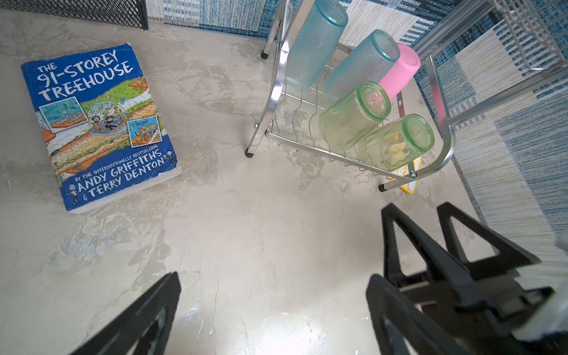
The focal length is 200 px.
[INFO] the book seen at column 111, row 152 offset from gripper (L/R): Left by 8.1 inches.
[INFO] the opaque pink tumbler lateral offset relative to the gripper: Right by 9.3 inches.
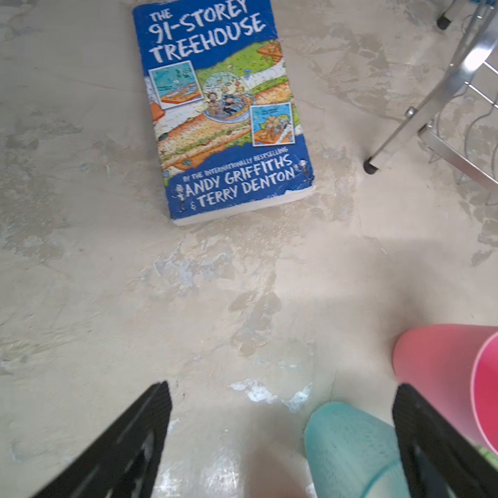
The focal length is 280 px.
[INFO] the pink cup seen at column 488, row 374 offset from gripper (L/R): Right by 7.2 inches.
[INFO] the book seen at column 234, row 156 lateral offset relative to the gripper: Left by 1.5 inches.
